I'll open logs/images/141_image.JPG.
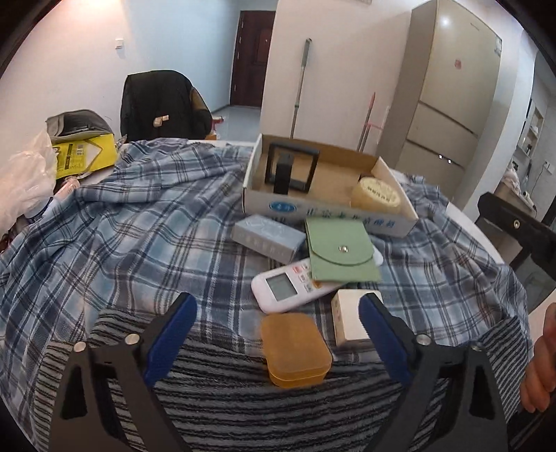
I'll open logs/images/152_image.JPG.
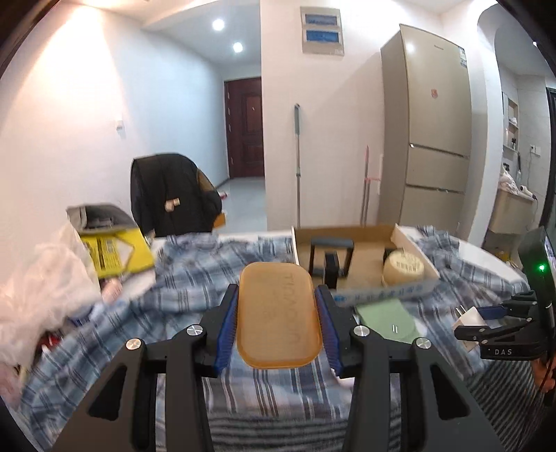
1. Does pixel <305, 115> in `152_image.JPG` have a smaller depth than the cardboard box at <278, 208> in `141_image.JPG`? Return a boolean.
False
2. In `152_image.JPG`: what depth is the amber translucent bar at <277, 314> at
Roughly 102 mm
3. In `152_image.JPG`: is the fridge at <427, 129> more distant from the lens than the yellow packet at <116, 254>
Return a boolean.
True
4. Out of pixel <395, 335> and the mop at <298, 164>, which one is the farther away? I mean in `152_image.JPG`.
The mop at <298, 164>
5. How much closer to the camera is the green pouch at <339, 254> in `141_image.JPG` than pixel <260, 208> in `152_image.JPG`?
2632 mm
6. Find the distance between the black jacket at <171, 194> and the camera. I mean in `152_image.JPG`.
Roughly 1272 mm
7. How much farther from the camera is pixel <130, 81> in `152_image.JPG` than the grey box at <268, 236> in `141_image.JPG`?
1058 mm
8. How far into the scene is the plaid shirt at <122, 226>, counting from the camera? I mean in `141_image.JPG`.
Roughly 219 mm
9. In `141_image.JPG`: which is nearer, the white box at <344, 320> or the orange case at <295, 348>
The orange case
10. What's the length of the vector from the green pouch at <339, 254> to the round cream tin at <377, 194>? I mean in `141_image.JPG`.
Roughly 114 mm
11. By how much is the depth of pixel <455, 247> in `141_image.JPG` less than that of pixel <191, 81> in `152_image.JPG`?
2102 mm
